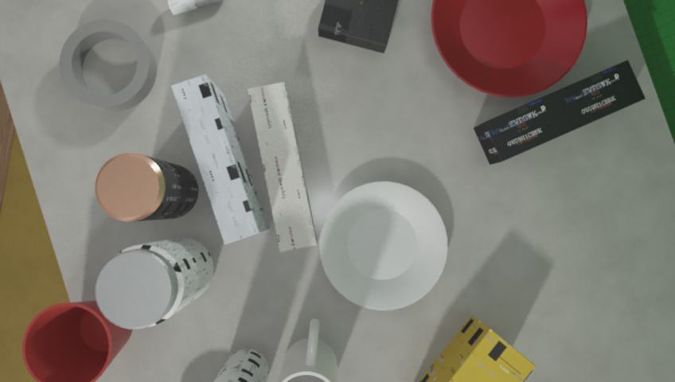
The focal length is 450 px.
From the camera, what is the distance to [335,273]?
53.2cm

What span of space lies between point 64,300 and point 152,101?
3.917ft

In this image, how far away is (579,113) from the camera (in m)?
0.521

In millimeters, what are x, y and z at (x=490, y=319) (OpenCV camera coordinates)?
(188, 158, 550)

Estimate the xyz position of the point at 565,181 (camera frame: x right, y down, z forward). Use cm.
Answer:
(28.4, -1.2, 55.9)

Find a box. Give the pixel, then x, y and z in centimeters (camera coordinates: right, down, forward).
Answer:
(559, 113), at (25.7, -9.0, 52.1)

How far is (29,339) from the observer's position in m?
0.460

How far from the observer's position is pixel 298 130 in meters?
0.552

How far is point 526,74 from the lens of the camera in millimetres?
552

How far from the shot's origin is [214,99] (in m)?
0.464

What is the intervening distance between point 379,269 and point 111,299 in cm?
29.1

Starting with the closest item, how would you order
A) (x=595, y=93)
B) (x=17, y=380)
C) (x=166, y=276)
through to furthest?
(x=166, y=276) → (x=595, y=93) → (x=17, y=380)

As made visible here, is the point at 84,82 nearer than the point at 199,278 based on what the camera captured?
No

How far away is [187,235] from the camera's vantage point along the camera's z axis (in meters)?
0.544

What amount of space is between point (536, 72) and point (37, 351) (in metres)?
0.645

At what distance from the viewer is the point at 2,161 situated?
1.444 meters

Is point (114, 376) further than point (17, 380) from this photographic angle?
No

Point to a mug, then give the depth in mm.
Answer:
[310, 364], 449 mm

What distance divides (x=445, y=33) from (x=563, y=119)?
0.172 meters

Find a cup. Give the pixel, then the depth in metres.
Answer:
[72,343], 0.516 metres
